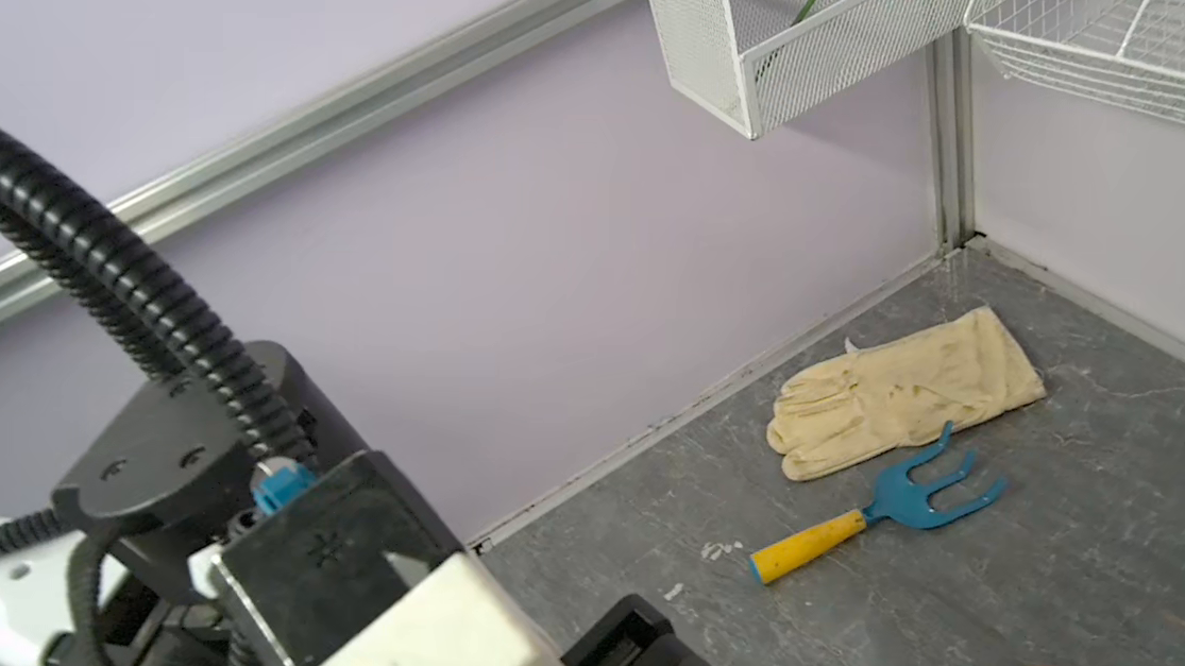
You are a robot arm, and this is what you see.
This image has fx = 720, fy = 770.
To sit at the horizontal centre of the frame, the blue hand rake should move left.
For the cream glove to be centred across the width of the image, it must move to the left.
Vertical direction in the photo, the blue hand rake to the cream glove: up.
